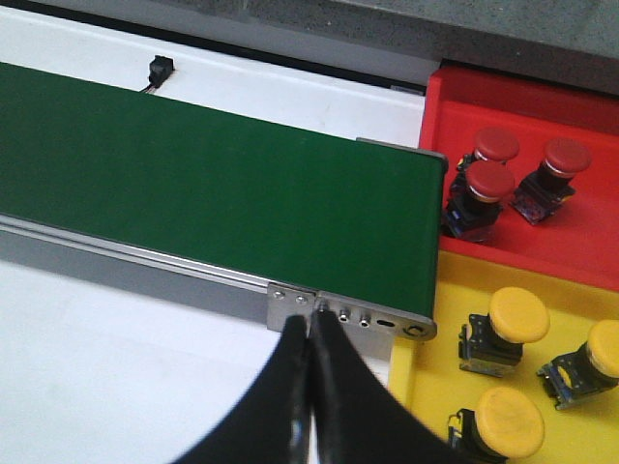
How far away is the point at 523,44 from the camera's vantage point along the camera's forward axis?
1.549 feet

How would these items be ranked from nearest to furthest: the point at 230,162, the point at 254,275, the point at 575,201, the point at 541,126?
the point at 254,275 < the point at 230,162 < the point at 575,201 < the point at 541,126

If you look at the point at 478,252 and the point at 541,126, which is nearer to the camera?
the point at 478,252

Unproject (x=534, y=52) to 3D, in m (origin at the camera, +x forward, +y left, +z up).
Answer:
(0.475, -0.225, 0.166)

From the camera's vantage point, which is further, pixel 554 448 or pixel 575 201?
pixel 575 201

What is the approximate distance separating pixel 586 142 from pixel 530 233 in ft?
0.525

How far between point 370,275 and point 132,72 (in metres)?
0.391

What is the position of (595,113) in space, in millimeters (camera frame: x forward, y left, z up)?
(516, -310, 115)

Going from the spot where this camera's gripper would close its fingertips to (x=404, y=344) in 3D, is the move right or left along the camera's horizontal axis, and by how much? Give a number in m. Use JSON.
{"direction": "right", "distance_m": 0.066}

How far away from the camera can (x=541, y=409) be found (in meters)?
0.343

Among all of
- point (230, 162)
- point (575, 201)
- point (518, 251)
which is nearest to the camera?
point (230, 162)

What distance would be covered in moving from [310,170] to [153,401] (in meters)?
0.202

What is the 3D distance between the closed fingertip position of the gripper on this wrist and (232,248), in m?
0.218

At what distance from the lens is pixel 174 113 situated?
40.4 cm

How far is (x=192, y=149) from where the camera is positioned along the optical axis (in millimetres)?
381

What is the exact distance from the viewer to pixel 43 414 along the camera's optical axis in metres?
0.321

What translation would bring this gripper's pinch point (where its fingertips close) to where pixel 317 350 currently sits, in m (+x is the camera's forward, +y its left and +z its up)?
(-0.024, 0.001, 0.007)

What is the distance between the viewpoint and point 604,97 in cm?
50.9

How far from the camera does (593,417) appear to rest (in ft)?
1.124

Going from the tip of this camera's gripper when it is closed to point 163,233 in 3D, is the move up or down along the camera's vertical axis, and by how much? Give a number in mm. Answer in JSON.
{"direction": "up", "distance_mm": 23}

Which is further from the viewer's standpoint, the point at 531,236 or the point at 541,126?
the point at 541,126

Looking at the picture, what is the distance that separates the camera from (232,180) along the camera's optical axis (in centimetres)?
36.4

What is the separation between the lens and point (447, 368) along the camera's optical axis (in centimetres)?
35.6

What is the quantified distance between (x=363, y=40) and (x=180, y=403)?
396 millimetres

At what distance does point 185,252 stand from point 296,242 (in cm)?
7.6

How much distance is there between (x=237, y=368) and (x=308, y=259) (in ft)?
0.324

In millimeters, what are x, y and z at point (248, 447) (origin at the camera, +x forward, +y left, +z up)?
(64, 8, -30)
